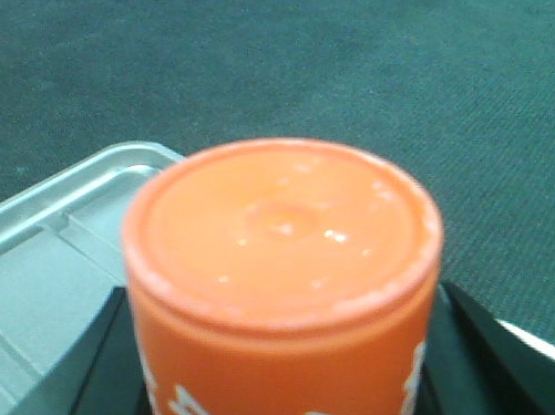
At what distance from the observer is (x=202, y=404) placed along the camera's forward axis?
0.261ft

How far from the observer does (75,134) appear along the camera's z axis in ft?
0.818

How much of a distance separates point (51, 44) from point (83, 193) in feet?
0.515

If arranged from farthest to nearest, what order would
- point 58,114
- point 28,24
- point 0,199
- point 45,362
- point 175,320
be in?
point 28,24 > point 58,114 > point 0,199 > point 45,362 > point 175,320

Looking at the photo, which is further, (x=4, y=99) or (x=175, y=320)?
(x=4, y=99)

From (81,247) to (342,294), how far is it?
0.146 meters

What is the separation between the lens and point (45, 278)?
0.180 metres

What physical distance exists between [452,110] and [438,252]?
0.206m

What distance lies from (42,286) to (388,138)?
6.01 inches

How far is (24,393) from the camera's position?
149 mm

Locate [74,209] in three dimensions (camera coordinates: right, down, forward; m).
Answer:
(-0.076, 0.001, 0.206)

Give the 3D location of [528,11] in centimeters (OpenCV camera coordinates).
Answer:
(16.8, -13.1, 36.3)

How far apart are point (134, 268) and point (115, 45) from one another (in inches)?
11.15

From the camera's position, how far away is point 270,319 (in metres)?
0.062

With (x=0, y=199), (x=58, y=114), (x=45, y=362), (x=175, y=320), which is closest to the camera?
(x=175, y=320)

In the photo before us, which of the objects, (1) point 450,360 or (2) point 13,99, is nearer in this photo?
(1) point 450,360

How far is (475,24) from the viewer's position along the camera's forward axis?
34.7 centimetres

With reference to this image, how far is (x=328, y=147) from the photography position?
0.289ft

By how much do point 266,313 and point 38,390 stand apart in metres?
0.047

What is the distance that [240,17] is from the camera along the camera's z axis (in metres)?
0.359

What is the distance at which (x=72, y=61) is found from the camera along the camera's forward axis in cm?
30.7

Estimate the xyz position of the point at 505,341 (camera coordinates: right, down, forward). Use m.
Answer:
(0.039, 0.023, 0.097)

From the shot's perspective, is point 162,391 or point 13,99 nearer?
point 162,391
